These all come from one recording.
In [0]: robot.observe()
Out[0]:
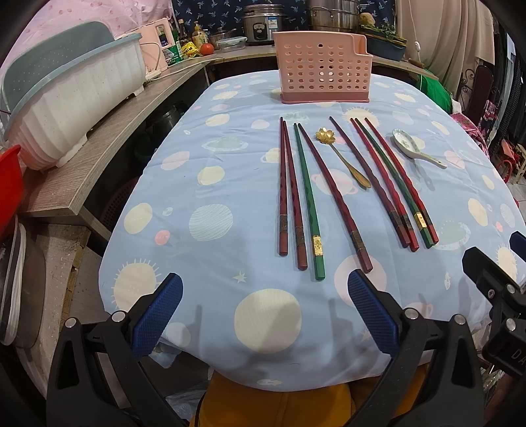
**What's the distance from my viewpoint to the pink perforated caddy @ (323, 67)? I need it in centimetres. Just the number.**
28.0

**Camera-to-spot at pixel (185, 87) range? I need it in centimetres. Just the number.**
62.7

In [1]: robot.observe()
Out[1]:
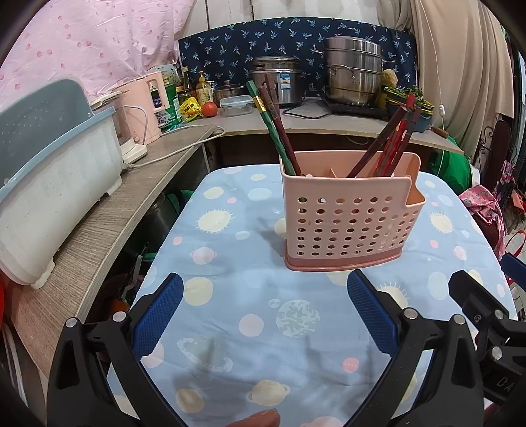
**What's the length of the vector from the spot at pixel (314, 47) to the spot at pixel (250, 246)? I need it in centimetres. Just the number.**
113.8

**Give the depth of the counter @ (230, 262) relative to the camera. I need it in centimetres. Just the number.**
28.7

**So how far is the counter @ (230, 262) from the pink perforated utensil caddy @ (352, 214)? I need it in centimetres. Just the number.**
18.2

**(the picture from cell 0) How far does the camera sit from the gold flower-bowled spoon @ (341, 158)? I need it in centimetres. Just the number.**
23.6

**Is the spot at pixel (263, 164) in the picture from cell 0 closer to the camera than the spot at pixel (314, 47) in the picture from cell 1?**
yes

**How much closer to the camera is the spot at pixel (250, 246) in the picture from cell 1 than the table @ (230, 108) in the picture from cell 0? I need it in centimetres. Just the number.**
4.9

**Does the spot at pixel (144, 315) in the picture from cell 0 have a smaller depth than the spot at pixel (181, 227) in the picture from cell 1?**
yes

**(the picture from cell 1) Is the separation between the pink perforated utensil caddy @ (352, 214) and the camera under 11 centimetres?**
no

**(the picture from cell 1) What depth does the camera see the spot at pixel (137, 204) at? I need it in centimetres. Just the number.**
31.6

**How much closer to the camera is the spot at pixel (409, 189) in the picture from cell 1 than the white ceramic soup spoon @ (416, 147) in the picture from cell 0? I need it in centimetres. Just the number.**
5.4

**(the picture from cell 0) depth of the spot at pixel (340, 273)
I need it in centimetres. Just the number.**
15.4

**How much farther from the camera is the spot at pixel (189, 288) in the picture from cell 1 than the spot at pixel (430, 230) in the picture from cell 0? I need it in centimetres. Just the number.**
10.4

